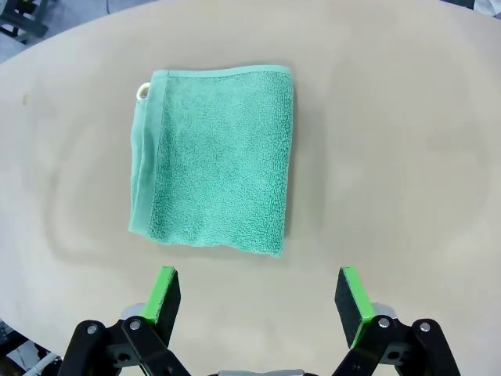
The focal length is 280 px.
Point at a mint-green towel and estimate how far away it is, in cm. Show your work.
Position in the image: (211, 137)
Endpoints: (202, 246), (216, 70)
Size in the image = √((216 − 202)² + (246 − 70)²) = 177 px
Physical size ≈ 19.4 cm
Depth = focal length × physical size / size in the image = 280 × 19.4 / 177 = 30.7 cm
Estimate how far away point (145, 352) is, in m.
0.080
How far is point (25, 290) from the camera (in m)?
0.423
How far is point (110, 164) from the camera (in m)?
0.332
